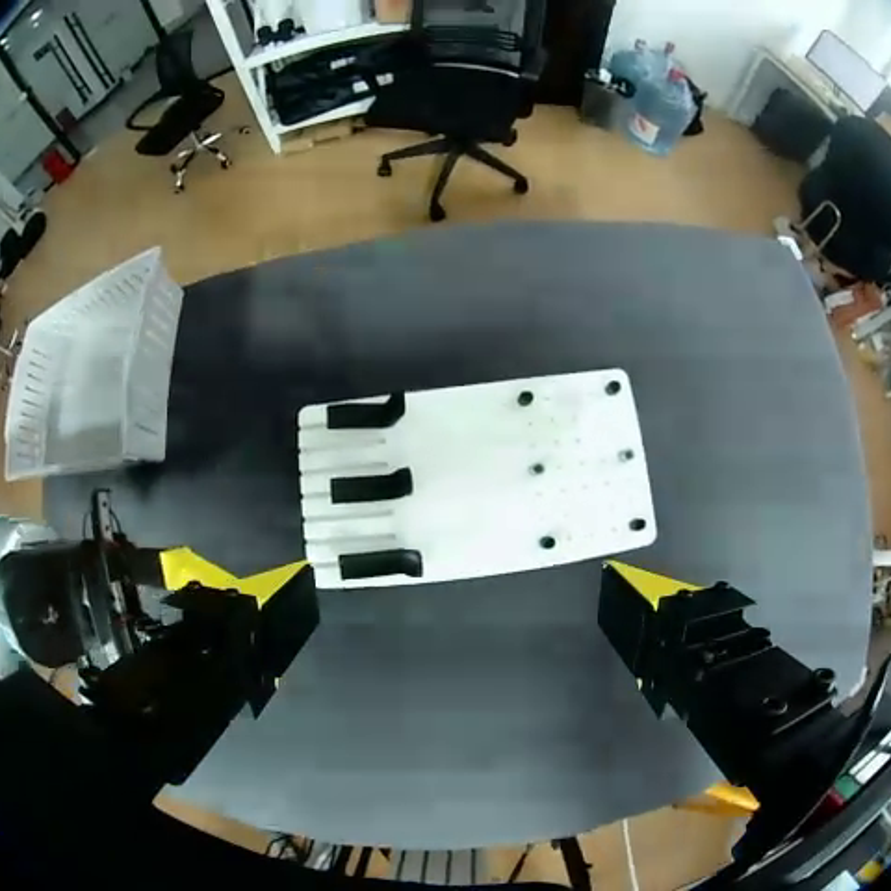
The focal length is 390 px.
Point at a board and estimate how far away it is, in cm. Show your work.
Position in the image: (513, 466)
Opposite edges: (462, 387), (486, 577)
Size in the image = sqrt((486 - 462)^2 + (577 - 387)^2) = 192 px
True size: about 15.9 cm
Depth = focal length * true size / size in the image = 390 * 15.9 / 192 = 32.3 cm
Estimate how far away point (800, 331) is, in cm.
36.4
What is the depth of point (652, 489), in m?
0.321
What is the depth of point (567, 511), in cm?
31.1
